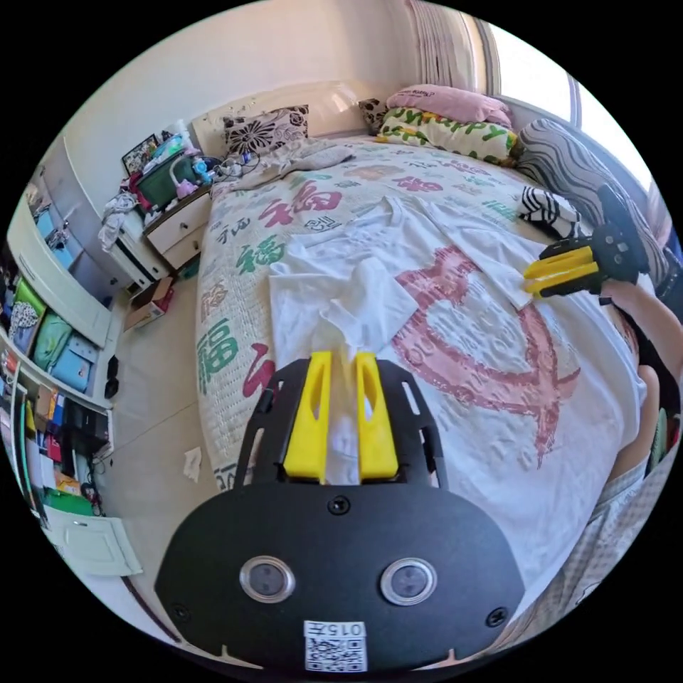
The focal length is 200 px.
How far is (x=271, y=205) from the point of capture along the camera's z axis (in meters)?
0.438

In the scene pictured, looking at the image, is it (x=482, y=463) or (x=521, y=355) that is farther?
(x=521, y=355)

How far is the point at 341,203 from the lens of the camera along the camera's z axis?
1.232ft

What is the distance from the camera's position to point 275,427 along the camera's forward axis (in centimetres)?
7.3

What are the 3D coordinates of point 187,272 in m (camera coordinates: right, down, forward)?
(-1.108, -0.539, 1.090)

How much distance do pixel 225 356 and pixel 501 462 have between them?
0.330m

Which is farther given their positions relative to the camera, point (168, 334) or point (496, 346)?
point (168, 334)

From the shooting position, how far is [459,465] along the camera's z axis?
0.135 m

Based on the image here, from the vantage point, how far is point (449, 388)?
174mm

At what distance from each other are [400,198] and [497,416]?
452 millimetres

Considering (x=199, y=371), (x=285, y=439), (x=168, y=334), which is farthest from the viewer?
(x=168, y=334)

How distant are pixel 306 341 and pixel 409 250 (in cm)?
20.2

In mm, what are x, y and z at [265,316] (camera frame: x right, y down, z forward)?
(-106, -43, 254)

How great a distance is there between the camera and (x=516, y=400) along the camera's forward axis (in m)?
0.158

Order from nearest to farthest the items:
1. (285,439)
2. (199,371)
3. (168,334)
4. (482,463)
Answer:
(285,439) → (482,463) → (199,371) → (168,334)

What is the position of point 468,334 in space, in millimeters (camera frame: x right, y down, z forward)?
(141, -17, 201)

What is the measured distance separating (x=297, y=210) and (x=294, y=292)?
27.0 centimetres

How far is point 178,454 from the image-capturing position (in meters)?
0.602

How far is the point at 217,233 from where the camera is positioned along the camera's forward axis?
17.49 inches

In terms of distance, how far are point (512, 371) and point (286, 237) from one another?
410 millimetres

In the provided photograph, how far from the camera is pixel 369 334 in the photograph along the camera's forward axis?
20.5cm

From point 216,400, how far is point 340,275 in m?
0.226

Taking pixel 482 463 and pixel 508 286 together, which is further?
pixel 508 286
